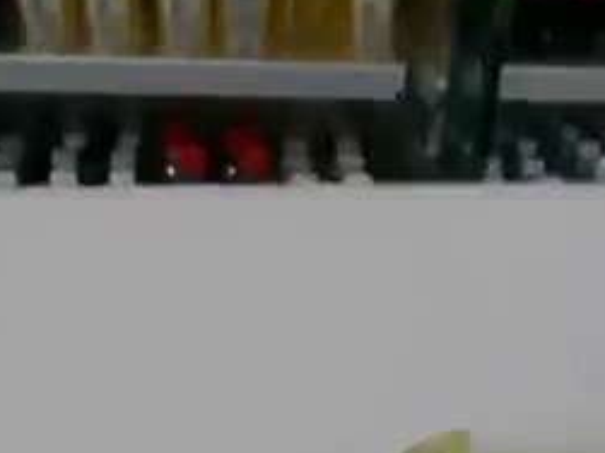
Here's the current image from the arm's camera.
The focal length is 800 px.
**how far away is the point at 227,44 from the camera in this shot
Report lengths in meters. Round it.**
0.94 meters

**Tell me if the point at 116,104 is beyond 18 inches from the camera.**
yes

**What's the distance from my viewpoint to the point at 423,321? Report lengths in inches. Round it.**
14 inches

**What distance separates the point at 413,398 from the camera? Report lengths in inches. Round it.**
12 inches

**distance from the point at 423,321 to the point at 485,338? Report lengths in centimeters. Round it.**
3 centimeters

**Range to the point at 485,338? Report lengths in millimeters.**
334 millimeters

